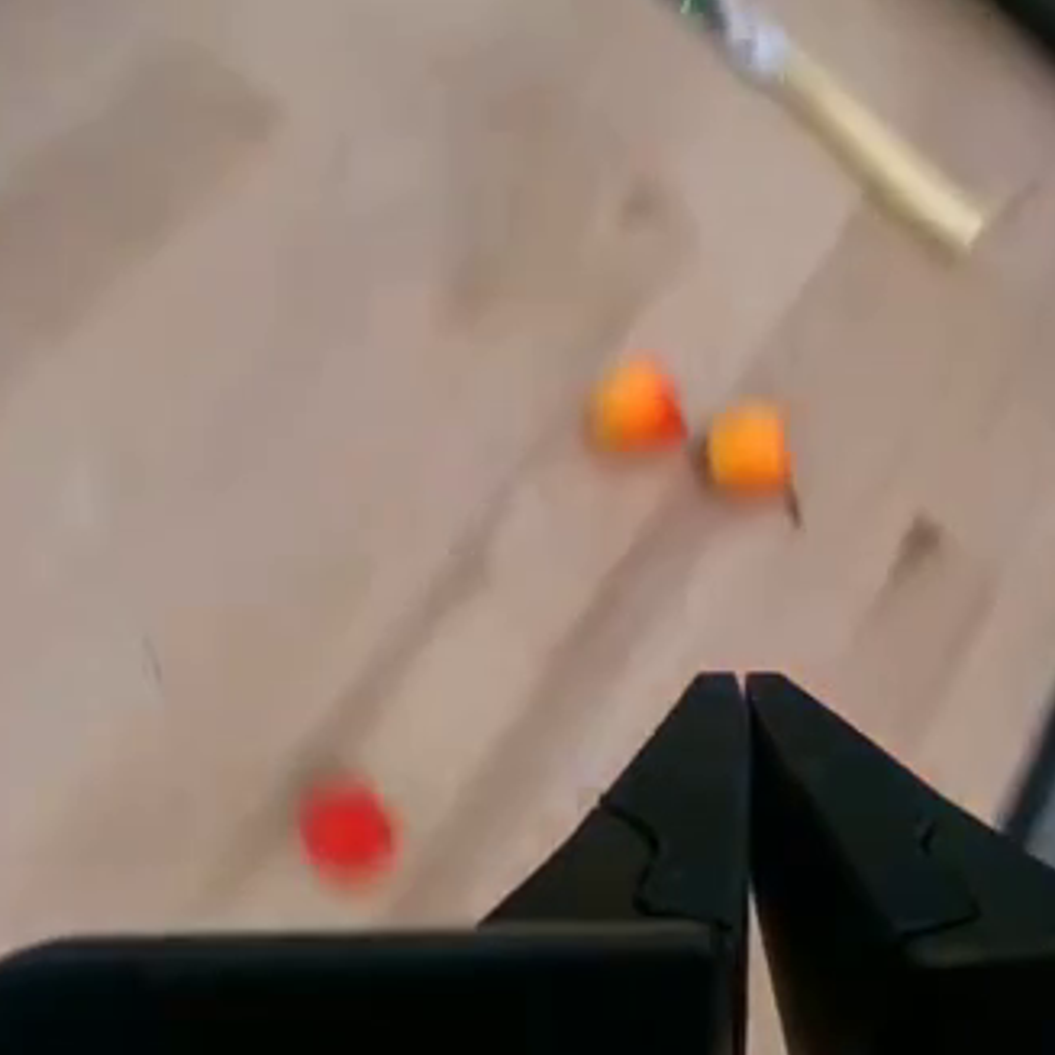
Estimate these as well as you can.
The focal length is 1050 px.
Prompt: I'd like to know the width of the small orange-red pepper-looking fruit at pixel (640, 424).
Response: Around 3.1cm, I'd say.

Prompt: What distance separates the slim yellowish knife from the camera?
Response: The slim yellowish knife sits about 44.9cm away.

